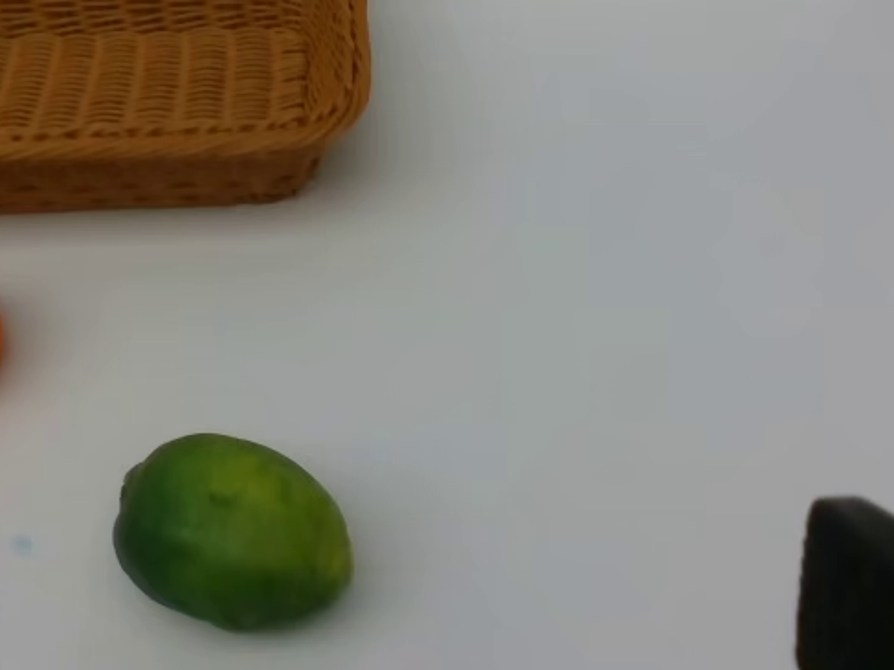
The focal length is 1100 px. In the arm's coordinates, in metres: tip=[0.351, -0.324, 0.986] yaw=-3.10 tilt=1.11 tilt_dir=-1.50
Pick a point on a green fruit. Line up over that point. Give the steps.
Green fruit: pixel (234, 531)
Where the gripper would land: below the image
Error right in the image ~ -0.055 m
Error up in the image ~ 0.121 m
Image right, in the arm's axes = (cos(yaw), sin(yaw)) = (cos(-3.10), sin(-3.10)) = (-0.999, -0.042)
Image up, in the arm's axes = (-sin(yaw), cos(yaw)) = (0.042, -0.999)
Move = error right * image right + error up * image up = -0.055 * (-0.999, -0.042) + 0.121 * (0.042, -0.999) = (0.060, -0.119) m
Target = tip + move = (0.351, -0.324) + (0.060, -0.119) = (0.411, -0.443) m
Distance to move = sqrt(0.060**2 + (-0.119)**2) = 0.133 m
Lined up before moving (within 0.02 m)? 0.133 >= 0.02, so no
